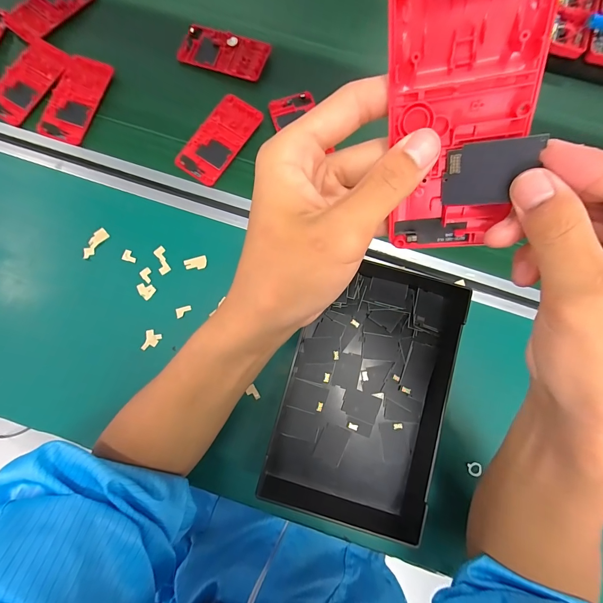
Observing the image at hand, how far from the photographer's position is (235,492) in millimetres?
355

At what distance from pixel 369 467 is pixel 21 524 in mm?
292

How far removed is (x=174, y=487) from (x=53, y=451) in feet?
0.306

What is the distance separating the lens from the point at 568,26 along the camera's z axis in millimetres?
434

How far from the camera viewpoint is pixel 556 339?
13.9cm

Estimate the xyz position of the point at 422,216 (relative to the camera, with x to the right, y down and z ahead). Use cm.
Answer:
(6.8, -4.7, 17.6)

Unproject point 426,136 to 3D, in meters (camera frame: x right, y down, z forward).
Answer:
(0.058, -0.076, 0.146)

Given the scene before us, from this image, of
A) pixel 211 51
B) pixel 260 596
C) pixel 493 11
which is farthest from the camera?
pixel 211 51

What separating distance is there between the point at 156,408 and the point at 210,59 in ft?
1.527

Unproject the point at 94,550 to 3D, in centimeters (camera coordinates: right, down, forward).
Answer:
(-13.4, 16.1, 20.4)

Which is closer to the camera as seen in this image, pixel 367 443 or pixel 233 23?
pixel 367 443

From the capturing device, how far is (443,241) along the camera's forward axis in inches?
7.30

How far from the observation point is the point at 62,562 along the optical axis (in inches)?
7.53

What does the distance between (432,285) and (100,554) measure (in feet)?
1.212

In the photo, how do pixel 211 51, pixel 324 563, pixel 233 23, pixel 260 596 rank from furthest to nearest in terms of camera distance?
pixel 233 23 → pixel 211 51 → pixel 324 563 → pixel 260 596

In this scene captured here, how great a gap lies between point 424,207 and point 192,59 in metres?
0.452

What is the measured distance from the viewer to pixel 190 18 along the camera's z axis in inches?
18.28

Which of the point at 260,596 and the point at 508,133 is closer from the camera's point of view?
the point at 508,133

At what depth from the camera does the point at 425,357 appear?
355 millimetres

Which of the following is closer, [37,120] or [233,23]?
[37,120]

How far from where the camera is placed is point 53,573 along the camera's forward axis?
0.187 meters

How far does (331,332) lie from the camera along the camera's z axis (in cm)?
36.1

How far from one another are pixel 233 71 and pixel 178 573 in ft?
2.064
